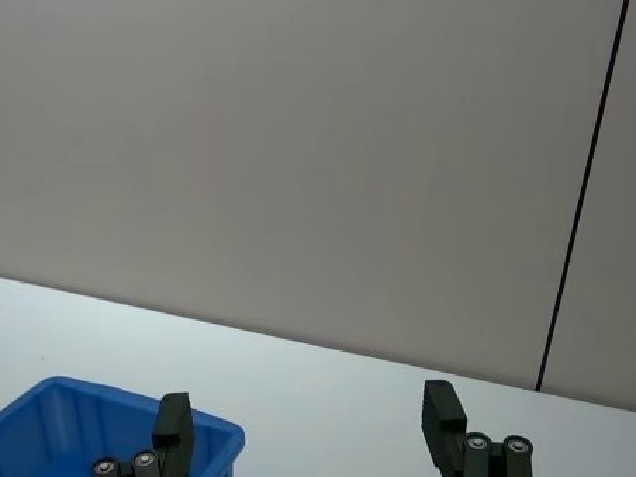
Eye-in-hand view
Of the spot at pixel (80, 255) and the box at (55, 415), is the latter farther from the camera?
=> No.
I'm trying to figure out if the spot at pixel (231, 72) or the spot at pixel (59, 215) is closer to the camera. Which?
=> The spot at pixel (231, 72).
Where along the depth axis is the spot at pixel (367, 251), counting from the camera? A rough figure will do.
=> Approximately 23 inches.
Guess how far the spot at pixel (327, 111) is from the lens. A rough figure will do.
=> Approximately 22 inches.
What distance is the spot at pixel (344, 318) from the camera at? A rough figure will do.
=> Approximately 24 inches.
how far away is the spot at pixel (20, 327) from the camera in this shot
A rough figure will do.
=> Approximately 25 inches.
